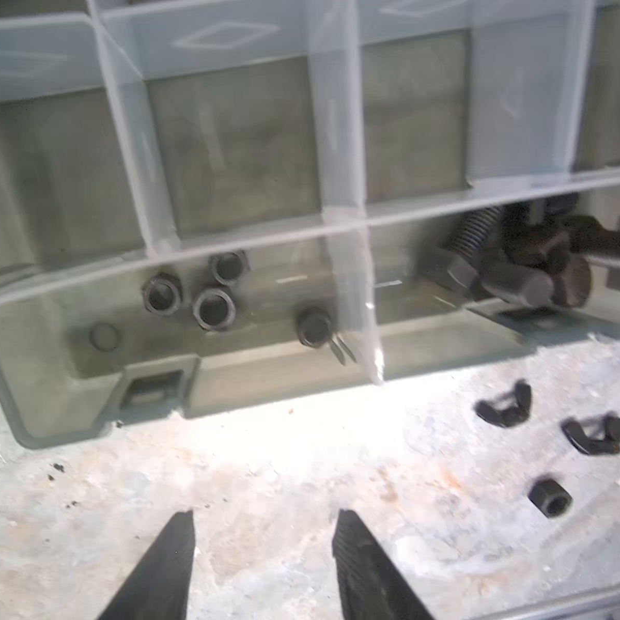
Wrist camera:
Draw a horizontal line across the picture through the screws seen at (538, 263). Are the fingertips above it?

No

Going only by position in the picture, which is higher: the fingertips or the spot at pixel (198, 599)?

The fingertips

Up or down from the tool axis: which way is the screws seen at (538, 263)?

Up

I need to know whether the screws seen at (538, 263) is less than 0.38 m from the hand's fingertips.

Yes

